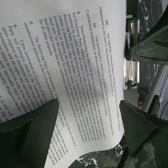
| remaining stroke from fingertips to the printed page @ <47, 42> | 3 centimetres |
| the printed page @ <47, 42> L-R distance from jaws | 4 centimetres to the left |
